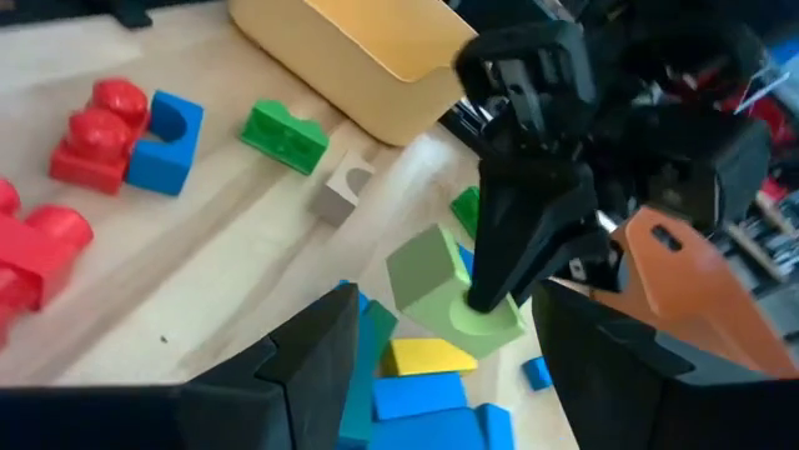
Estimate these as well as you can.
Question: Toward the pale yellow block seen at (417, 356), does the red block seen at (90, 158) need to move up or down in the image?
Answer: Down.

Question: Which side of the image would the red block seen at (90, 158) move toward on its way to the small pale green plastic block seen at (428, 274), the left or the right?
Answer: Right.

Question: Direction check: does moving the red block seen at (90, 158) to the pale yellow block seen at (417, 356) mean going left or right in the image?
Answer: Right.

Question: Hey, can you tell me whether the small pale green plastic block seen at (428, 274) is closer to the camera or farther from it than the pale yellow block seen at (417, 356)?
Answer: Closer.

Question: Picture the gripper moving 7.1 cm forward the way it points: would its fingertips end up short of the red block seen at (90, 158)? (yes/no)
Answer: Yes.

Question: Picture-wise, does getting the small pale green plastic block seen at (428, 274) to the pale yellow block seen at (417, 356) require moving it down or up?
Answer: Down.

